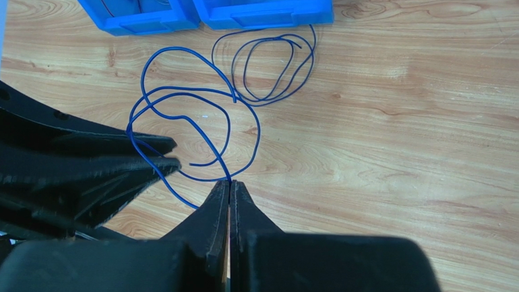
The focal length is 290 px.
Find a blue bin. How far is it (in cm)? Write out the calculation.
Location: (275, 9)
Edges: (197, 11), (332, 11)
Span in the image = 332 - 197 = 135 px
Actual span: about 15.1 cm
Depth = focal length * actual span / span in the image = 290 * 15.1 / 135 = 32.4 cm
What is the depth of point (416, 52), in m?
0.31
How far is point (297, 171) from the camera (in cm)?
35.9
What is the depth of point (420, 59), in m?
0.31
